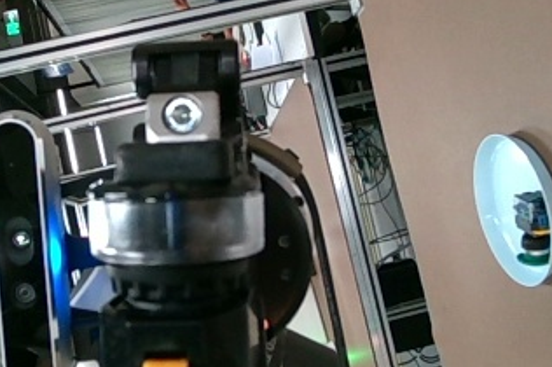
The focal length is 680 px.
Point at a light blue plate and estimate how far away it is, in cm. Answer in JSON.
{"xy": [510, 168], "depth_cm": 78.9}
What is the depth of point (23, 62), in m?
1.275
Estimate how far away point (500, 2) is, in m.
0.758
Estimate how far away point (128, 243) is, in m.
0.146
